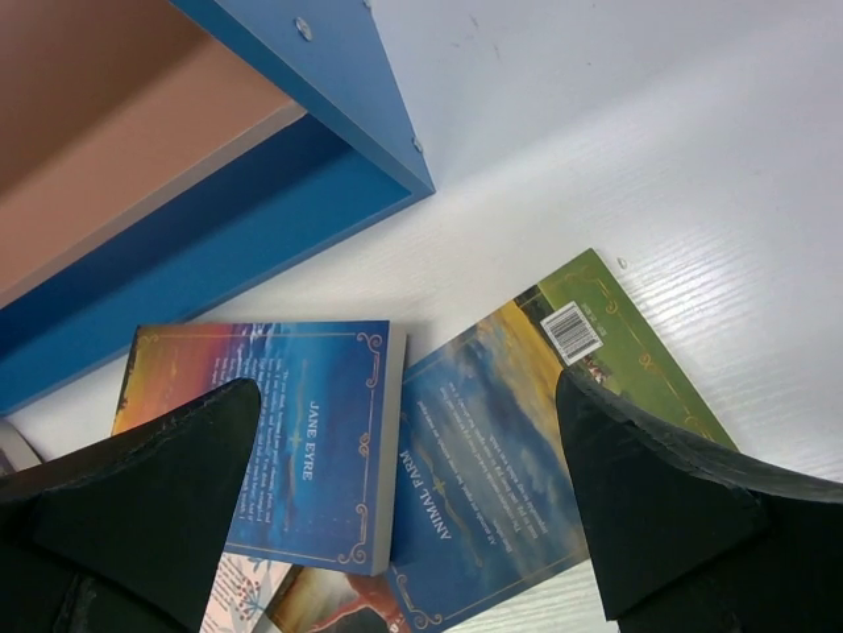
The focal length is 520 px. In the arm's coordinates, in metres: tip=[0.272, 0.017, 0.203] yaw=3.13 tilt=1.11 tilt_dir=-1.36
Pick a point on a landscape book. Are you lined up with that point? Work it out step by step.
Landscape book: at (514, 435)
Spot straight below the gripper: (534, 403)
Gap right in the image ≈ -0.013 m
Gap up in the image ≈ -0.018 m
Image right, in the arm's axes = (cos(yaw), sin(yaw)) = (cos(3.13), sin(3.13)) = (-1.000, 0.012)
Image up, in the arm's axes = (-sin(yaw), cos(yaw)) = (-0.012, -1.000)
Move = gap right × image right + gap up × image up = -0.013 × (-1.000, 0.012) + (-0.018) × (-0.012, -1.000) = (0.013, 0.018) m
New position = tip + move = (0.272, 0.017) + (0.013, 0.018) = (0.285, 0.035) m
Length of the move = √(0.013² + 0.018²) = 0.022 m
Lined up (within 0.02 m)? 0.022 ≥ 0.02, so no
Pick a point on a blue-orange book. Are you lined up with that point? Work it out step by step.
Blue-orange book: at (283, 422)
Spot straight below the gripper: (534, 403)
Gap right in the image ≈ -0.151 m
Gap up in the image ≈ -0.010 m
Image right, in the arm's axes = (cos(yaw), sin(yaw)) = (cos(3.13), sin(3.13)) = (-1.000, 0.012)
Image up, in the arm's axes = (-sin(yaw), cos(yaw)) = (-0.012, -1.000)
Move = gap right × image right + gap up × image up = -0.151 × (-1.000, 0.012) + (-0.010) × (-0.012, -1.000) = (0.151, 0.008) m
New position = tip + move = (0.272, 0.017) + (0.151, 0.008) = (0.423, 0.025) m
Length of the move = √(0.151² + 0.008²) = 0.151 m
Lined up (within 0.02 m)? 0.151 ≥ 0.02, so no
